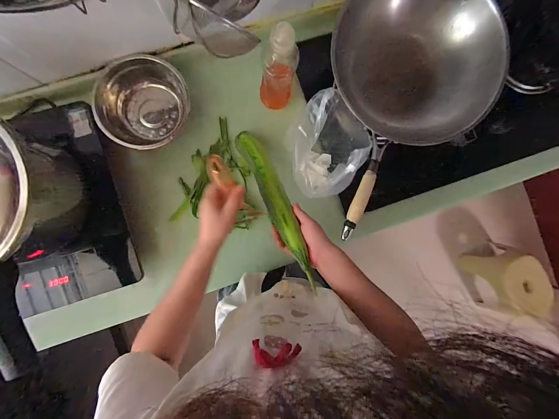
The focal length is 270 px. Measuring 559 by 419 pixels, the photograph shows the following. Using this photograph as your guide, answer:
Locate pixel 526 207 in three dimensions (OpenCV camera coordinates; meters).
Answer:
(1.240, -0.008, 1.354)

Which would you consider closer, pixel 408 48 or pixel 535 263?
pixel 408 48

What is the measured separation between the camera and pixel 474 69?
50.8cm

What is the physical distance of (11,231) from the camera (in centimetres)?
36.1

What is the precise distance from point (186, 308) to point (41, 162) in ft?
1.438

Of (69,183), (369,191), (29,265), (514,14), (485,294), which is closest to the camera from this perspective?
(369,191)

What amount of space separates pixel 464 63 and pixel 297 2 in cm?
36.5

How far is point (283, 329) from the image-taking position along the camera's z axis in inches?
14.50

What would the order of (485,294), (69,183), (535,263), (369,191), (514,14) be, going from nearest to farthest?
(369,191), (69,183), (514,14), (535,263), (485,294)

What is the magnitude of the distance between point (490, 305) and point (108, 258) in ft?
6.328

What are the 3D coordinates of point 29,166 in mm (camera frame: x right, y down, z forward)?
(-487, -84, 525)

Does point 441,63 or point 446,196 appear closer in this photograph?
point 441,63

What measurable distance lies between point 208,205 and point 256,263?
625 mm

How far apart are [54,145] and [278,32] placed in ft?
1.726

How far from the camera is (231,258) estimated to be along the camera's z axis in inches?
39.37

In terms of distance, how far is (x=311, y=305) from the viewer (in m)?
0.437

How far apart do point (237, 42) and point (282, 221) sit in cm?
30.8

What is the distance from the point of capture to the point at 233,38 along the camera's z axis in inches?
17.18

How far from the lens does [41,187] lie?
54.7 centimetres

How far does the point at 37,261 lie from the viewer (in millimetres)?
562

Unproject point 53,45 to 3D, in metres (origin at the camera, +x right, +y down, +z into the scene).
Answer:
(-0.443, -0.324, 0.530)

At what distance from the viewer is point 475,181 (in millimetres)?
1520

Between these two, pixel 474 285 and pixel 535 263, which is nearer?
pixel 535 263
